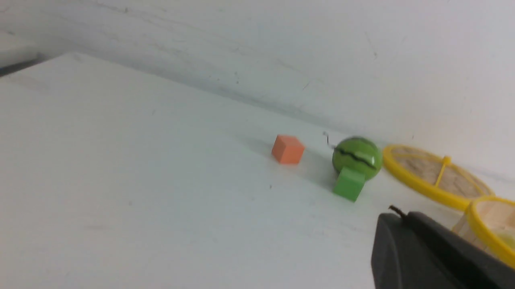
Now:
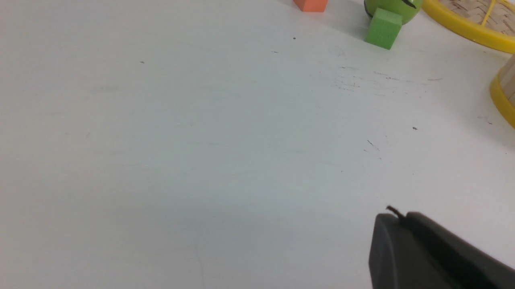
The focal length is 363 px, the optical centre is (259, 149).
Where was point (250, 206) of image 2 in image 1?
out of view
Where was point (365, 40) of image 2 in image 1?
[333, 192]
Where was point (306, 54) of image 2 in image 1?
[281, 202]
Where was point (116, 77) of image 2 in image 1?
[106, 214]
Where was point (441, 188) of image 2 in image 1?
out of view
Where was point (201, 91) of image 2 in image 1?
[183, 232]
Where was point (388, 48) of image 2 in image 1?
[353, 201]
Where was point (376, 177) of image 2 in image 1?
out of view
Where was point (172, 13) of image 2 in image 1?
[165, 156]
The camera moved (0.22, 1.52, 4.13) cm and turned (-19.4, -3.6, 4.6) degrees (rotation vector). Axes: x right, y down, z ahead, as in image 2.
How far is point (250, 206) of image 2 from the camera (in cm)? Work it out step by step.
In image 1: out of view, so can't triangulate
Depth by eye ≈ 25.1 cm
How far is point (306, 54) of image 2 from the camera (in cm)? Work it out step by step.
In image 1: (281, 202)
Lens distortion: small
Corrected for the turn = (281, 202) rotated by (19.4, 3.6, -4.6) degrees = (304, 75)
Parallax in y = 75 − 54 = 21 px
Pixels from centre = 75 − 149 = -74 px
Depth = (focal length × move down − pixels from centre × move ahead) ÷ parallax = (363 × 1.52 − (-74) × 4.13) ÷ 21 = (551.76 − (-305.62)) ÷ 21 = 857.38 ÷ 21 = 40.8 cm
